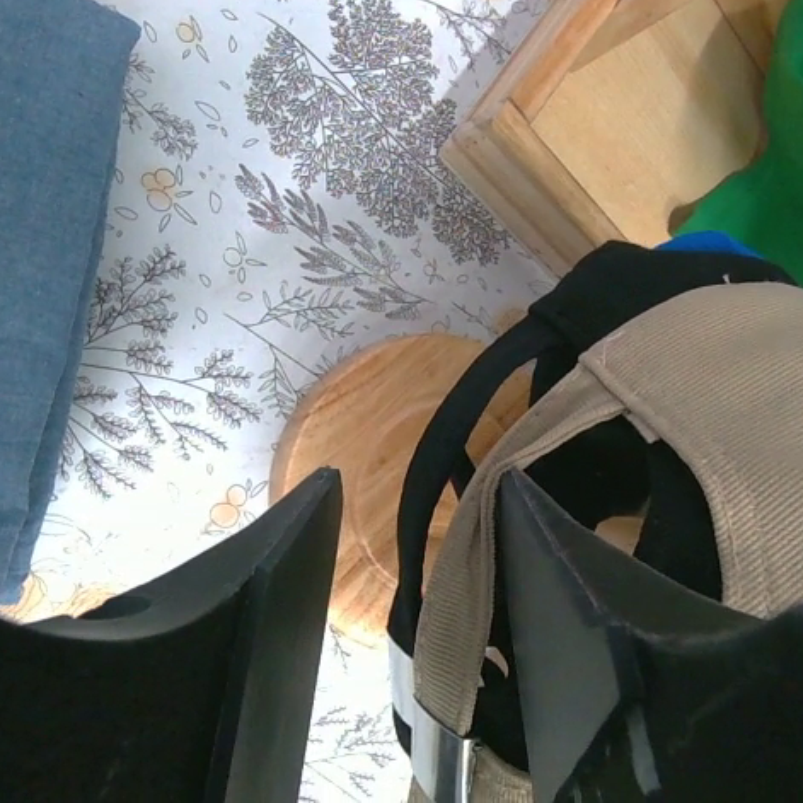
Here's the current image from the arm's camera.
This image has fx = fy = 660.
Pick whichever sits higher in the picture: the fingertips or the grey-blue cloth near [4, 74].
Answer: the grey-blue cloth near [4, 74]
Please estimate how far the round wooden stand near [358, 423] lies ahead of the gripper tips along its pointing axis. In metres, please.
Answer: approximately 0.102 m
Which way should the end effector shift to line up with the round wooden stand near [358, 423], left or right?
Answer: left
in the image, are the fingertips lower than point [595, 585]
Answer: no
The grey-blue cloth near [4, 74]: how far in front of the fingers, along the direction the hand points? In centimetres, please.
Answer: approximately 14.8 cm
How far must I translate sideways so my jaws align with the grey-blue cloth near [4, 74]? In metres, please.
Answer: left by 0.143 m
